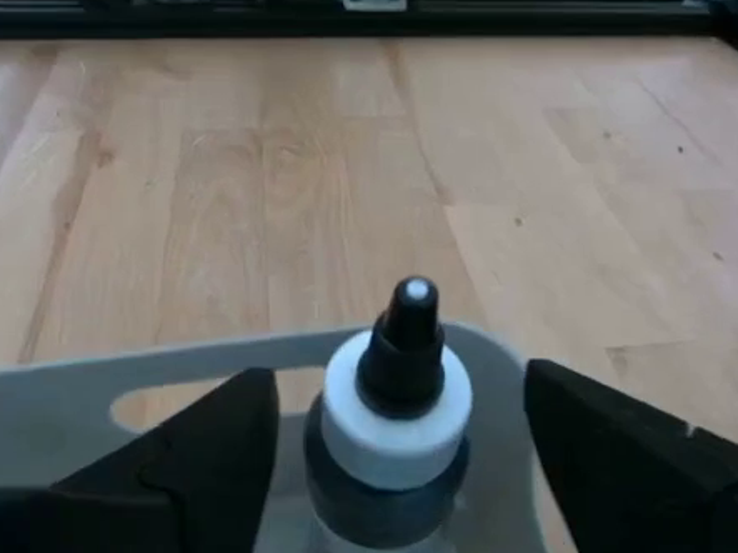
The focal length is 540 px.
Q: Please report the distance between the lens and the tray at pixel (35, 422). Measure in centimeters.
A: 12.1
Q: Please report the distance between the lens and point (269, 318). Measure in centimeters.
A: 23.0
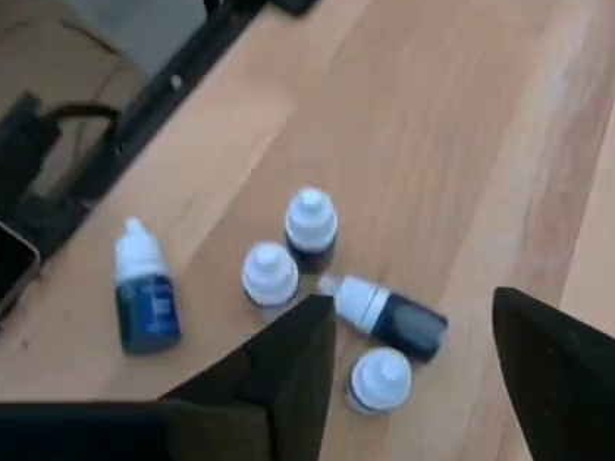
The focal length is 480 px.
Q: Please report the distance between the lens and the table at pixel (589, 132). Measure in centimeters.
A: 22.0
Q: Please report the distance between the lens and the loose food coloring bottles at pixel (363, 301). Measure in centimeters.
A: 16.7
